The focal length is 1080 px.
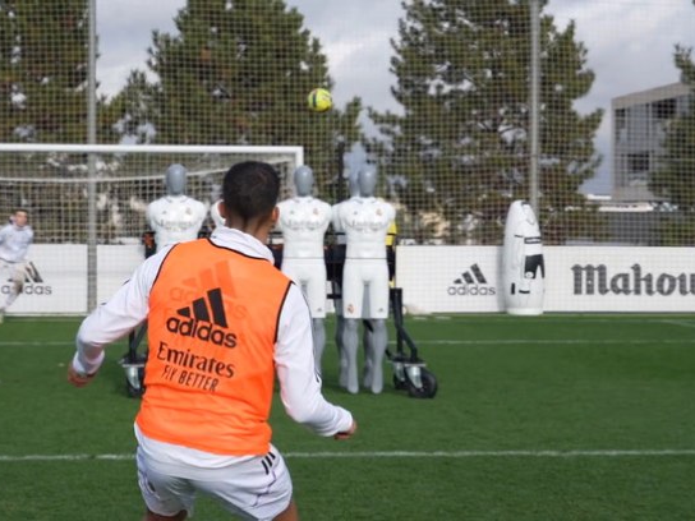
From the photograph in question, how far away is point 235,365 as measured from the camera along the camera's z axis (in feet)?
10.6

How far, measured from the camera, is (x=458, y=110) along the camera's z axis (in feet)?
92.0

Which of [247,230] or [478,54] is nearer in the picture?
[247,230]

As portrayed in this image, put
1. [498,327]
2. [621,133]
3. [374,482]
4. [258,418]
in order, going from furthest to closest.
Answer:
1. [621,133]
2. [498,327]
3. [374,482]
4. [258,418]

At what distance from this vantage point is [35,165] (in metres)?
20.0

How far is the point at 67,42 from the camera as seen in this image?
2627 centimetres

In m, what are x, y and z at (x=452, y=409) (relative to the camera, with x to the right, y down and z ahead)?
(0.91, 1.28, 9.25)

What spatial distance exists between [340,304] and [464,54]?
61.4ft

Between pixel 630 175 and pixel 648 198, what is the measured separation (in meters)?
0.97

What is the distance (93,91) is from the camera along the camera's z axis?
66.1 ft

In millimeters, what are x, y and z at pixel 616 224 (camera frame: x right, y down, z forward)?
(6627, -897, 26540)

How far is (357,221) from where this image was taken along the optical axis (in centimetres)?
988

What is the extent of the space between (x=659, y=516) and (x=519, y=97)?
22667 mm

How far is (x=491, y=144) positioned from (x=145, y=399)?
24.8m

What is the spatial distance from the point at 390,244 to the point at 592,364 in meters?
3.55

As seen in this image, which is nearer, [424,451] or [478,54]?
[424,451]

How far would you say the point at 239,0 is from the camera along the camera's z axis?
28.5 metres

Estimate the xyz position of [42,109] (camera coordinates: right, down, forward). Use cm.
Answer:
(-783, -389, 2758)

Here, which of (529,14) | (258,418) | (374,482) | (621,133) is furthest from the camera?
(621,133)

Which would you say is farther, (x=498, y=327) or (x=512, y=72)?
(x=512, y=72)

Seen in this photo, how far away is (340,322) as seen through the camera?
34.2 feet

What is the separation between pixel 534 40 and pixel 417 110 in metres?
6.57

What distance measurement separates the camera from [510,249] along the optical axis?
65.9 feet
